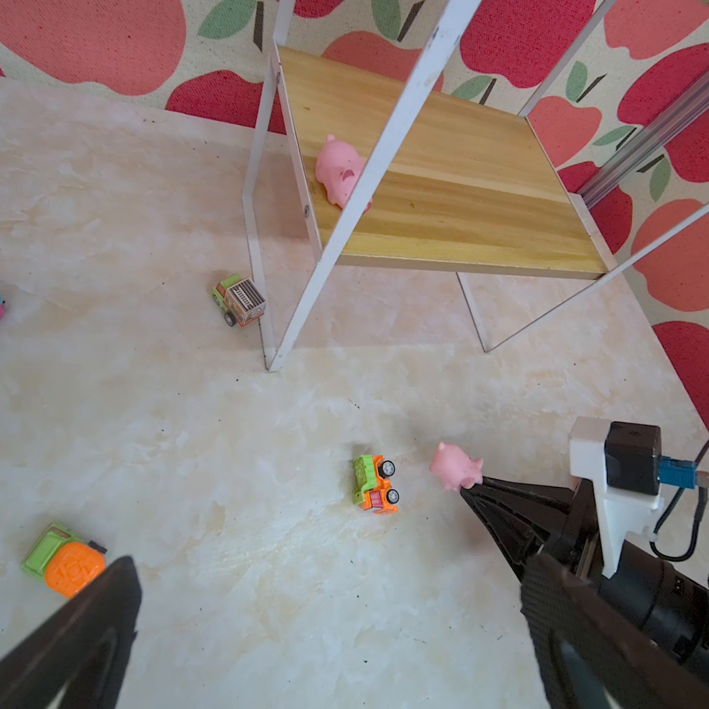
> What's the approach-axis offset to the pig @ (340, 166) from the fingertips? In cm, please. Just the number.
21.3
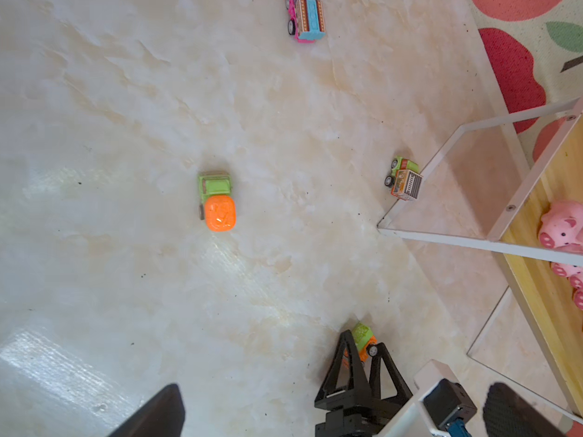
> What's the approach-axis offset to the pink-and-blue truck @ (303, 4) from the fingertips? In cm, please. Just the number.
28.9
